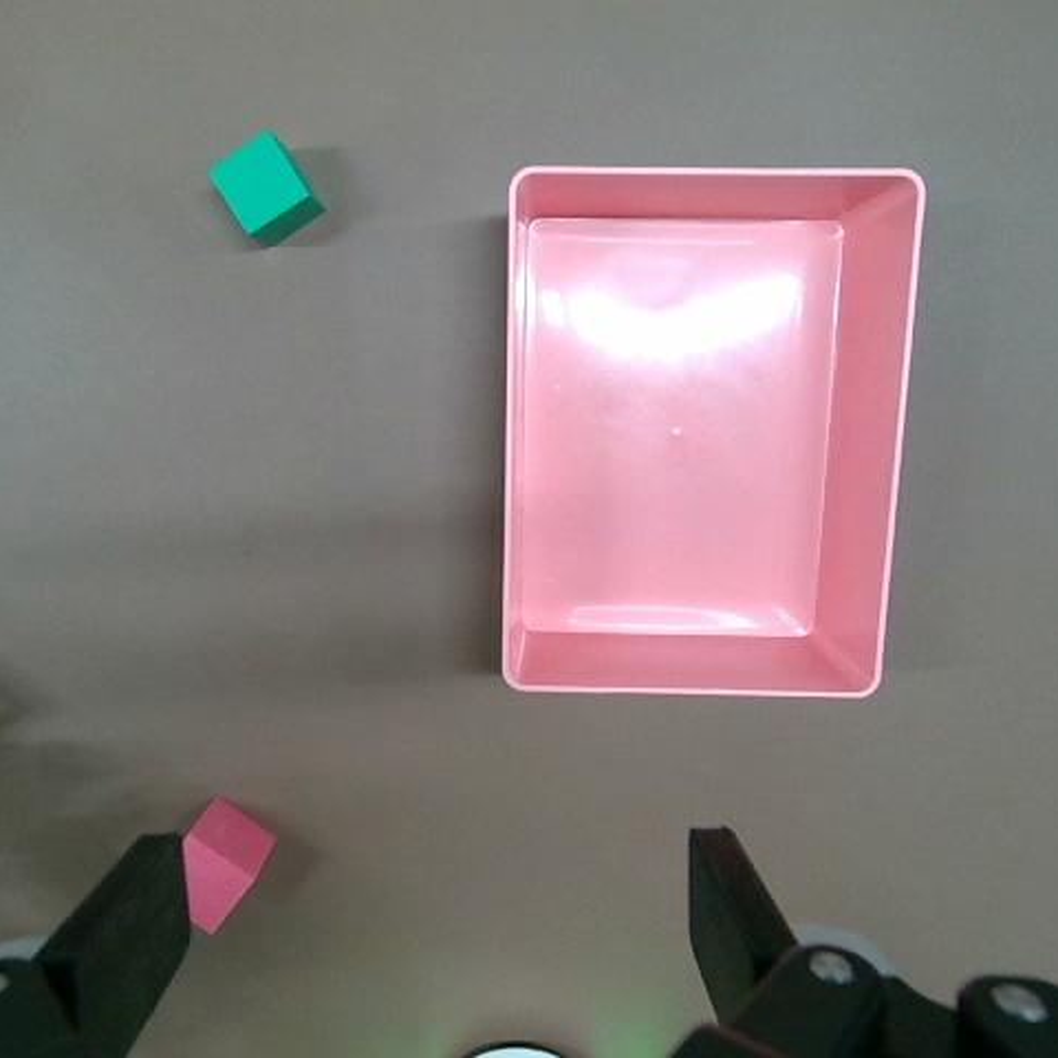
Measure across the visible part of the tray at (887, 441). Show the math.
Physical span ≈ 32.6 cm
Opposite edges: (706, 692), (717, 170)
Span in pixels = √((717 − 706)² + (692 − 170)²) = 522 px
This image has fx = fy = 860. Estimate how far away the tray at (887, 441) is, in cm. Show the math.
Depth = focal length × physical span ÷ span in pixels = 860 × 32.6 ÷ 522 = 53.7 cm
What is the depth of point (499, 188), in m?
0.59
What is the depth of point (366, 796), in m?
0.68
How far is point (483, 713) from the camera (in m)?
0.66
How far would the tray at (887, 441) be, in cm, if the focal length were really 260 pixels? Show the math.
Depth = focal length × physical span ÷ span in pixels = 260 × 32.6 ÷ 522 = 16.2 cm
